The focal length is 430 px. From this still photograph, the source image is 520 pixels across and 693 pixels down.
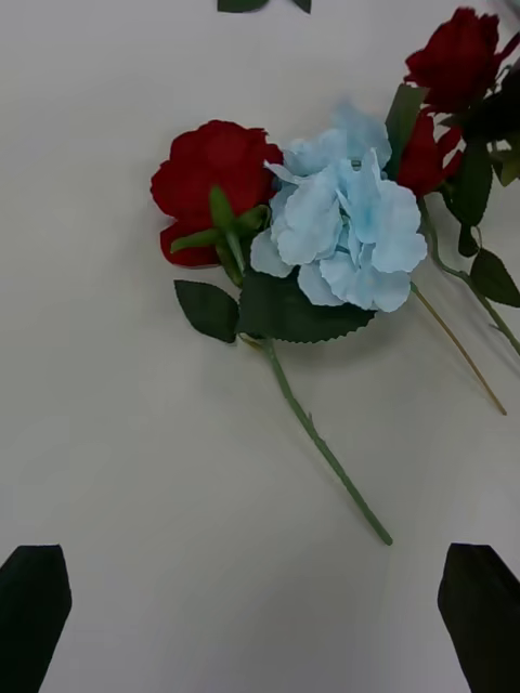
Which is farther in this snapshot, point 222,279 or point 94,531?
point 222,279

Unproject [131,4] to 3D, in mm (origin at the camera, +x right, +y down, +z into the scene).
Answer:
(-101, -275, 337)

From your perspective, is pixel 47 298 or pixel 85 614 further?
pixel 47 298

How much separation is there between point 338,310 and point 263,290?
4.9cm

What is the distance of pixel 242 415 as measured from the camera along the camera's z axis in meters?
0.290

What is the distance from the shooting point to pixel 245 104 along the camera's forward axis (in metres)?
0.354

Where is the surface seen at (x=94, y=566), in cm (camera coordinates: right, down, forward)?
(-9.3, 12.5, 23.9)

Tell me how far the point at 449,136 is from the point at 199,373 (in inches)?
10.89

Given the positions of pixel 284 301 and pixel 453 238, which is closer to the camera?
pixel 284 301

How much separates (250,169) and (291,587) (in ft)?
0.881

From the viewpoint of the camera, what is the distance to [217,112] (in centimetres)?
34.2

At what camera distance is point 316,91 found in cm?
38.5

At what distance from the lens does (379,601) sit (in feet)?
0.963

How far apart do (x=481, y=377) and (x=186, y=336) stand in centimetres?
26.3

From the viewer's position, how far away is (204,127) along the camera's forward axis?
261mm

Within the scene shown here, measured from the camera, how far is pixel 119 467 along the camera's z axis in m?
0.256

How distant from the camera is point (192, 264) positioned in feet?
0.976
